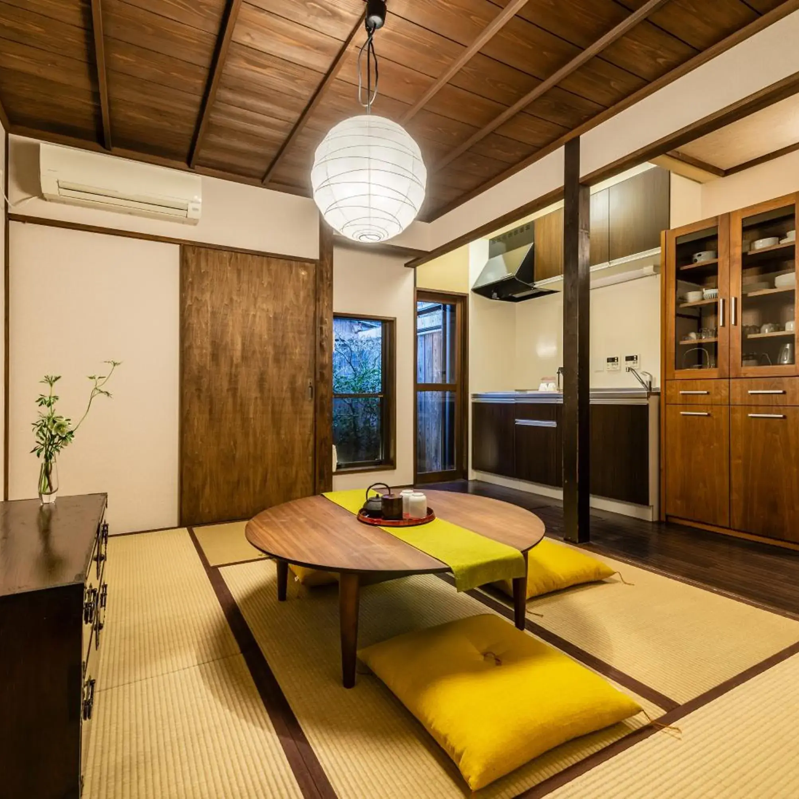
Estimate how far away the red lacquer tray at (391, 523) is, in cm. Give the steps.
Opposite edges: (356, 518), (434, 518)
Actual span ≈ 32.9 cm
Span in pixels = 434 - 356 = 78 px
Focal length ≈ 490 px
Distance from the camera = focal length × actual span / span in pixels = 490 × 32.9 / 78 = 206.7 cm
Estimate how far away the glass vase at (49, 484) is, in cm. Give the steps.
Opposite edges: (48, 460), (48, 504)
Actual span ≈ 17.1 cm
Span in pixels = 504 - 460 = 44 px
Distance from the camera = focal length × actual span / span in pixels = 490 × 17.1 / 44 = 190.4 cm
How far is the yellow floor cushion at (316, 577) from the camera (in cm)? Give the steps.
Opposite edges: (290, 569), (338, 578)
Actual span ≈ 24.3 cm
Span in pixels = √((338 - 290)² + (578 - 569)²) = 49 px
Distance from the camera = focal length × actual span / span in pixels = 490 × 24.3 / 49 = 243.0 cm
